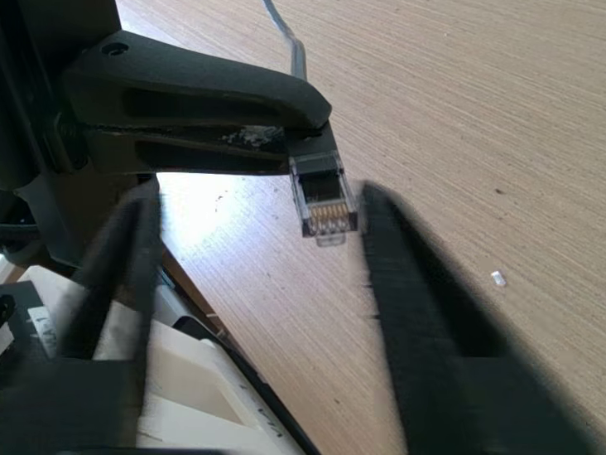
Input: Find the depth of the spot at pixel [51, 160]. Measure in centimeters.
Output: 15.6
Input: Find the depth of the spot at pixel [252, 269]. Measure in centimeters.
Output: 49.7
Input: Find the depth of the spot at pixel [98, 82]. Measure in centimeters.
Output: 13.9
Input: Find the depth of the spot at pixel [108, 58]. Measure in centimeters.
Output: 14.1
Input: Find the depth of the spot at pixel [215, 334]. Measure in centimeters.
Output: 50.9
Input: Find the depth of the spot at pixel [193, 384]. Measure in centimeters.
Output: 38.4
